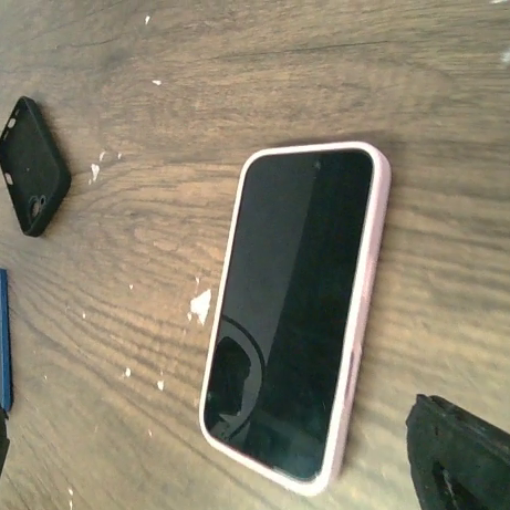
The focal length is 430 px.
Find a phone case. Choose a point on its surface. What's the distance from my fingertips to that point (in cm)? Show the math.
Where the fingertips would meet: pixel (206, 421), depth ≈ 9.5 cm
Phone case: pixel (372, 231), depth ≈ 17.5 cm
Ahead = object depth − fingertip depth = 17.5 − 9.5 = 8.0 cm
Right of the fingertips ≈ 6.9 cm
Down from the fingertips ≈ -4.8 cm
Straight-line distance = √(ahead² + right² + down²) = √(8.0² + 6.9² + (-4.8)²) = 11.6 cm
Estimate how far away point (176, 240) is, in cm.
27.1
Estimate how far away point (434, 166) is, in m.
0.17
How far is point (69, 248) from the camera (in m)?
0.36
